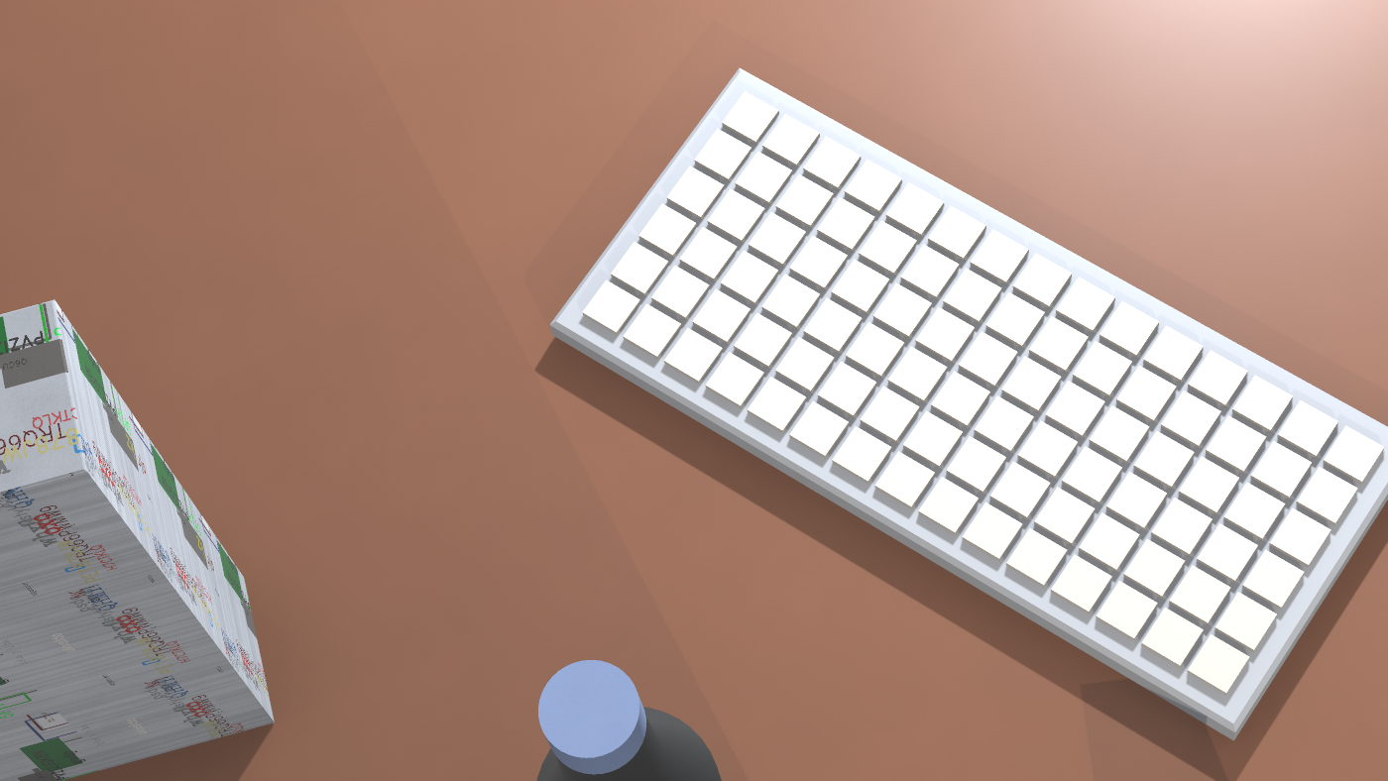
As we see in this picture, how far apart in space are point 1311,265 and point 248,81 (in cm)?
42.8

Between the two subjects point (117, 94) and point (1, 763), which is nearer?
point (1, 763)

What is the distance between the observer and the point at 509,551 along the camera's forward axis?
122.9cm

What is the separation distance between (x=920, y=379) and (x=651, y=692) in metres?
0.154

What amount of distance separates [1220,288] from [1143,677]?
0.162 m

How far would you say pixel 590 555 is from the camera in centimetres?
122.5

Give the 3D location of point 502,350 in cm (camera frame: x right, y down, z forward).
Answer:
(-7.4, -1.5, 126.2)

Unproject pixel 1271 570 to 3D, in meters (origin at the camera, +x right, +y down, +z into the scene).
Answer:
(0.208, 0.065, 1.178)

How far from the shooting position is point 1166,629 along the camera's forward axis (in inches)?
46.19

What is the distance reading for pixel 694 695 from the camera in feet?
3.937

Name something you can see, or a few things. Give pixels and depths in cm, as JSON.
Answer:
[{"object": "keyboard", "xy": [986, 398], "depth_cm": 121.7}]

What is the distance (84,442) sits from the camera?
0.988m

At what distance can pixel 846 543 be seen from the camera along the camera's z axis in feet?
3.992

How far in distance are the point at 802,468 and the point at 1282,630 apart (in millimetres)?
185

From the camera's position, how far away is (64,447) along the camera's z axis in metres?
0.982

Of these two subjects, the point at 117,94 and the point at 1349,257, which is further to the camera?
the point at 117,94

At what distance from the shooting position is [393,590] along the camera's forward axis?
1228 millimetres

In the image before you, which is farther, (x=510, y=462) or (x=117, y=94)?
(x=117, y=94)
